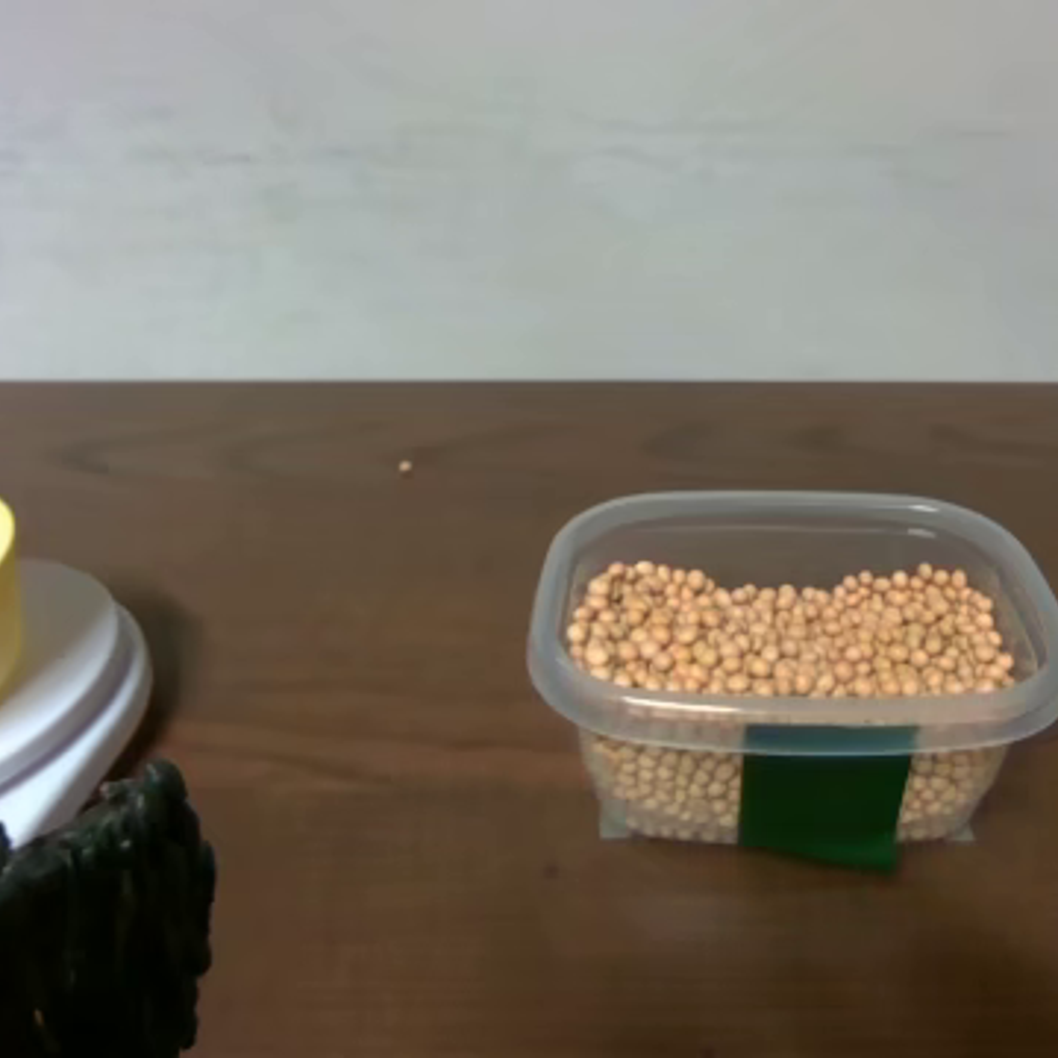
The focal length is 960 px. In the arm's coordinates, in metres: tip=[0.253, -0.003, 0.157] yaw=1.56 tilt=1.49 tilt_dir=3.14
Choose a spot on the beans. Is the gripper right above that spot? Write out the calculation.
Beans: at (794, 624)
Going straight down, the gripper lands: below the picture
Gap right in the picture ≈ 0.037 m
Gap up in the picture ≈ 0.183 m
Picture right, in the arm's axes = (cos(yaw), sin(yaw)) = (cos(1.56), sin(1.56)) = (0.011, 1.000)
Picture up, in the arm's axes = (-sin(yaw), cos(yaw)) = (-1.000, 0.011)
Move = gap right × picture right + gap up × picture up = 0.037 × (0.011, 1.000) + 0.183 × (-1.000, 0.011) = (-0.183, 0.039) m
Goal = tip + move = (0.253, -0.003) + (-0.183, 0.039) = (0.070, 0.036) m
Distance to move = √((-0.183)² + 0.039²) = 0.187 m
Lined up (within 0.02 m)? 0.187 ≥ 0.02, so no
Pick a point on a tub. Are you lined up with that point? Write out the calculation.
Tub: at (612, 771)
Going straight down, the gripper lands: below the picture
Gap right in the picture ≈ -0.020 m
Gap up in the picture ≈ 0.140 m
Picture right, in the arm's axes = (cos(yaw), sin(yaw)) = (cos(1.56), sin(1.56)) = (0.011, 1.000)
Picture up, in the arm's axes = (-sin(yaw), cos(yaw)) = (-1.000, 0.011)
Move = gap right × picture right + gap up × picture up = -0.020 × (0.011, 1.000) + 0.140 × (-1.000, 0.011) = (-0.140, -0.018) m
Goal = tip + move = (0.253, -0.003) + (-0.140, -0.018) = (0.113, -0.021) m
Distance to move = √((-0.140)² + (-0.018)²) = 0.141 m
Lined up (within 0.02 m)? 0.141 ≥ 0.02, so no
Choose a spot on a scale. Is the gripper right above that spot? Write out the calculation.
Scale: at (57, 721)
Going straight down, the gripper lands: below the picture
Gap right in the picture ≈ -0.192 m
Gap up in the picture ≈ 0.158 m
Picture right, in the arm's axes = (cos(yaw), sin(yaw)) = (cos(1.56), sin(1.56)) = (0.011, 1.000)
Picture up, in the arm's axes = (-sin(yaw), cos(yaw)) = (-1.000, 0.011)
Move = gap right × picture right + gap up × picture up = -0.192 × (0.011, 1.000) + 0.158 × (-1.000, 0.011) = (-0.160, -0.190) m
Goal = tip + move = (0.253, -0.003) + (-0.160, -0.190) = (0.093, -0.193) m
Distance to move = √((-0.160)² + (-0.190)²) = 0.248 m
Lined up (within 0.02 m)? 0.248 ≥ 0.02, so no
